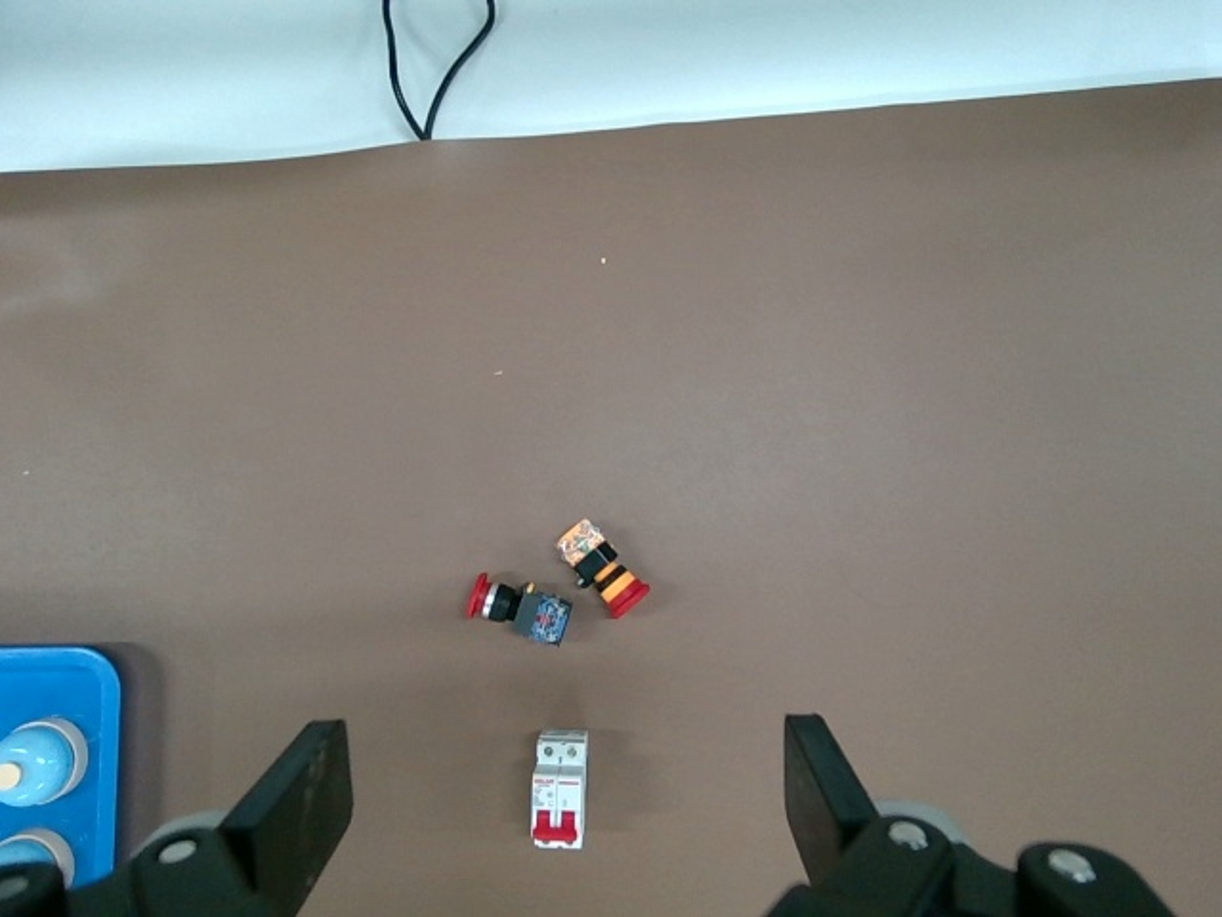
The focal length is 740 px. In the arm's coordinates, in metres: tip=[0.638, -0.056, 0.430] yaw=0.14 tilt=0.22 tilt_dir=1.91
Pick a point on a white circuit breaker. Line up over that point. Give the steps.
White circuit breaker: at (560, 788)
Going straight down, the gripper lands at: (619, 589)
Error right in the image ≈ -0.043 m
Error up in the image ≈ -0.138 m
Image right, in the arm's axes = (cos(yaw), sin(yaw)) = (cos(0.14), sin(0.14)) = (0.990, 0.140)
Image up, in the arm's axes = (-sin(yaw), cos(yaw)) = (-0.140, 0.990)
Move = error right * image right + error up * image up = -0.043 * (0.990, 0.140) + (-0.138) * (-0.140, 0.990) = (-0.023, -0.143) m
New position = tip + move = (0.638, -0.056) + (-0.023, -0.143) = (0.615, -0.199) m
Distance to move = sqrt((-0.023)^2 + (-0.143)^2) = 0.145 m
Already lined up (within 0.02 m)? 0.145 >= 0.02, so no
